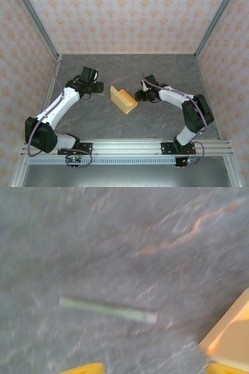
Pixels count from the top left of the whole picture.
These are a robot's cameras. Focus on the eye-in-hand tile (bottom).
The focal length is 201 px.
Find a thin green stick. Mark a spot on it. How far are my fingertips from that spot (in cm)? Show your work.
Where the fingertips would meet: pixel (155, 372), depth ≈ 9.4 cm
Thin green stick: pixel (106, 309), depth ≈ 25.2 cm
Ahead = object depth - fingertip depth = 25.2 - 9.4 = 15.8 cm
Right of the fingertips ≈ -5.9 cm
Down from the fingertips ≈ -2.1 cm
Total distance = √(ahead² + right² + down²) = √(15.8² + (-5.9)² + (-2.1)²) = 17.0 cm
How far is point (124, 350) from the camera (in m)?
0.248
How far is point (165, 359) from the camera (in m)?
0.251
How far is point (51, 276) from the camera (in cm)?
25.1
